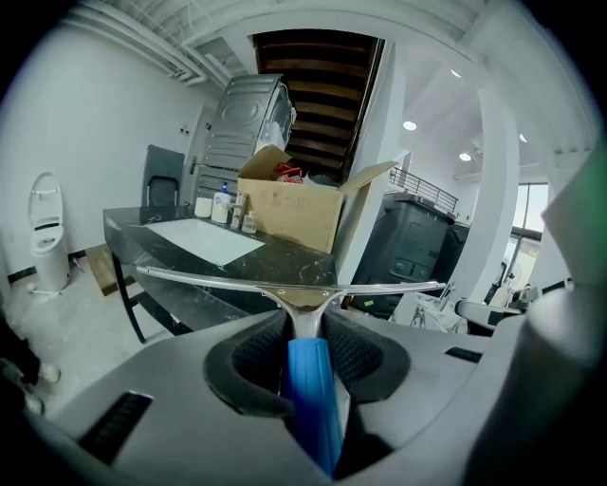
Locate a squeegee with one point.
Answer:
(284, 284)

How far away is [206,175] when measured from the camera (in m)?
0.98

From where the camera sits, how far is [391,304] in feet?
3.22

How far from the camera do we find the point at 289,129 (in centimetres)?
125.2

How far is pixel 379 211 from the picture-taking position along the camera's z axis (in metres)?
1.07

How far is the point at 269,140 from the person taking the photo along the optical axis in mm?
1000

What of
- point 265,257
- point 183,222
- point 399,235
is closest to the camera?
point 265,257

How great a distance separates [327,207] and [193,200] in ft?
3.92

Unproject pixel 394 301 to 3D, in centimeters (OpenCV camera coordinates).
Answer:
(71.6, 46.7, 97.5)

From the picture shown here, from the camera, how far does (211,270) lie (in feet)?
0.98

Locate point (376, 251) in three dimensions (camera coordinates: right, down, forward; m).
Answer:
(0.560, 0.068, 1.032)

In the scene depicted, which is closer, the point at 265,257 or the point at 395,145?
the point at 265,257

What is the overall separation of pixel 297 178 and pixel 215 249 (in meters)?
0.53

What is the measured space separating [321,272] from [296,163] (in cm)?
252.9

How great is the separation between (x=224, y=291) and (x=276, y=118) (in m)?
1.32

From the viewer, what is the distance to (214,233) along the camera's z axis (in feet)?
1.75

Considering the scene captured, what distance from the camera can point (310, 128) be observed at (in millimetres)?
1778

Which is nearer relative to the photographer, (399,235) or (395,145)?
(395,145)
